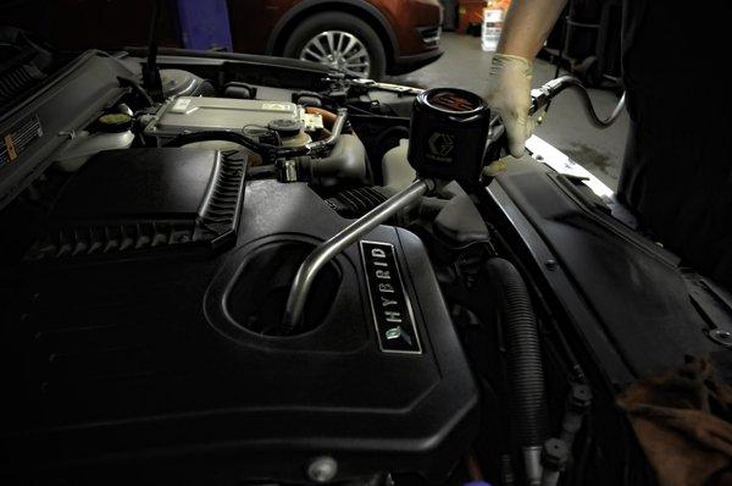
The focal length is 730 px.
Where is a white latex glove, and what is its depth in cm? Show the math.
Location: (511, 98)
Edge pixels: (505, 54), (519, 156)
Span in pixels = sqrt((519 - 505)**2 + (156 - 54)**2) = 103 px
True span ~ 17.8 cm
Depth = focal length * true span / span in pixels = 730 * 17.8 / 103 = 126.2 cm
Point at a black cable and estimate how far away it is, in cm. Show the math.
Location: (240, 141)
Edge pixels: (170, 141), (306, 153)
Span in pixels = sqrt((306 - 170)**2 + (153 - 141)**2) = 137 px
True span ~ 24.1 cm
Depth = focal length * true span / span in pixels = 730 * 24.1 / 137 = 128.4 cm
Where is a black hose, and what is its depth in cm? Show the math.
Location: (520, 355)
Edge pixels: (505, 260), (534, 446)
Span in pixels = sqrt((534 - 505)**2 + (446 - 260)**2) = 188 px
True span ~ 24.3 cm
Depth = focal length * true span / span in pixels = 730 * 24.3 / 188 = 94.4 cm
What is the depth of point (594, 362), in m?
0.912
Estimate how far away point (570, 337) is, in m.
0.960
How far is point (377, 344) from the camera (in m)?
0.907
